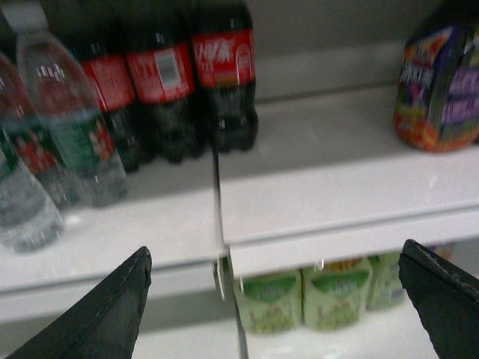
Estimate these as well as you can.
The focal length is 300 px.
**Question:** How far is it from the fingertips to the teal snack bag at [268, 301]? [millimeters]
**Answer:** 361 mm

